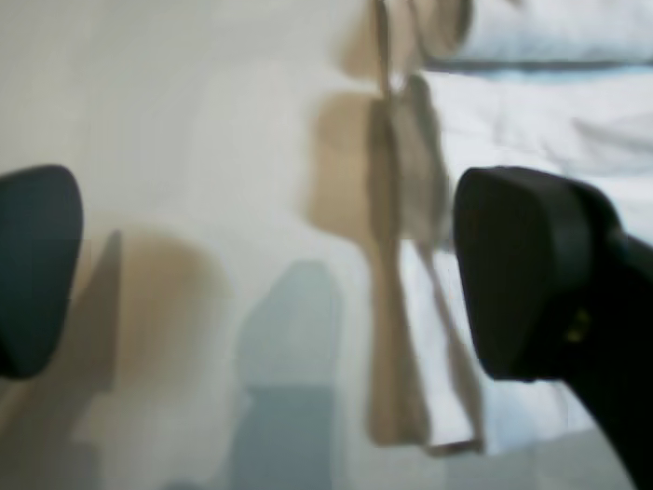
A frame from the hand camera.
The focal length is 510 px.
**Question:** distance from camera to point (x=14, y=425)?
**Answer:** The camera is 148 millimetres from point (x=14, y=425).

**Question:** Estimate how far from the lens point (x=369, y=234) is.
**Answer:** It's 183 millimetres away.

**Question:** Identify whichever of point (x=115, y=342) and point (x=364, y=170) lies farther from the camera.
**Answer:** It would be point (x=364, y=170).

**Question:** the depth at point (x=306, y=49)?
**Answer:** I'd say 182 millimetres.

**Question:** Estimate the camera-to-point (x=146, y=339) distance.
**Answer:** I'd say 162 millimetres.

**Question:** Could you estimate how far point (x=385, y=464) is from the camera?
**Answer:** Close to 181 millimetres.

